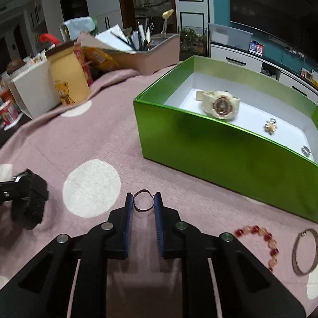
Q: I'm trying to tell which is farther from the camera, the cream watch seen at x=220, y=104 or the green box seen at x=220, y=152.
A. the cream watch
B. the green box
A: A
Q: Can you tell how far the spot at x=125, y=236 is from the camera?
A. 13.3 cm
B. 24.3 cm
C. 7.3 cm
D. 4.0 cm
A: C
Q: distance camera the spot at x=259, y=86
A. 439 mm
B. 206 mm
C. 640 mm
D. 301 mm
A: B
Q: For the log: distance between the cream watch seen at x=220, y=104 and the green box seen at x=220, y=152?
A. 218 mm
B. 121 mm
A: B
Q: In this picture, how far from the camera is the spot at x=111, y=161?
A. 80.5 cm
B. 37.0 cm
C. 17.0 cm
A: C
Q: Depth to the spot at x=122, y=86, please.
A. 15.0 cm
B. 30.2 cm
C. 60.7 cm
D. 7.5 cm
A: B
